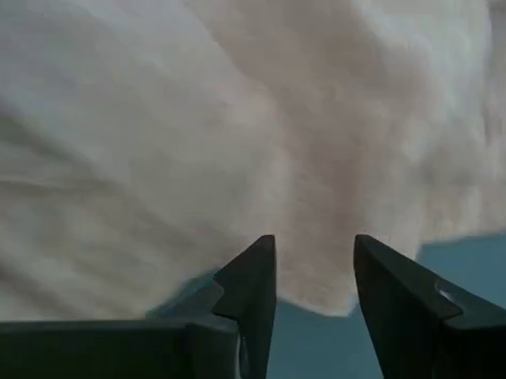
How far above or below the gripper's pointing line is the cloth at (460, 126) in the wrist camera image?
1) 2.6 cm up
2) 2.6 cm down
-> 1) 2.6 cm up
The cloth at (460, 126) sideways from the fingers: how far?
1) 8.8 cm to the left
2) 8.8 cm to the right
-> 2) 8.8 cm to the right
If the gripper moves 6 cm in the direction it points, is it still short of the cloth at (460, 126), or not?
1) Yes
2) No
-> 1) Yes
